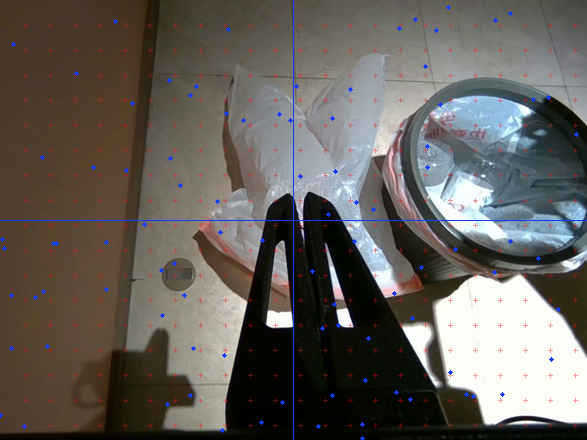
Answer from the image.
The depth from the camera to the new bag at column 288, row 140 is 64 centimetres.
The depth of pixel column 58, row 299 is 44 centimetres.
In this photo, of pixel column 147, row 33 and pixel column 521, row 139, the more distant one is pixel column 147, row 33.
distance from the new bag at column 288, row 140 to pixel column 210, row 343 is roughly 38 centimetres
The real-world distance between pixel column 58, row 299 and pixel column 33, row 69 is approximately 25 centimetres.
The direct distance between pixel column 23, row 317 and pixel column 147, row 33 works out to 71 centimetres.
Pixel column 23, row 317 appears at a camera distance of 37 centimetres.
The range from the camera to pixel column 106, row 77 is 60 centimetres.
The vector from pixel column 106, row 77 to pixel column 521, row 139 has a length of 62 centimetres.
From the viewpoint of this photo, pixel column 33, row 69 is 38 centimetres away.
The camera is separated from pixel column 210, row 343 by 71 centimetres.
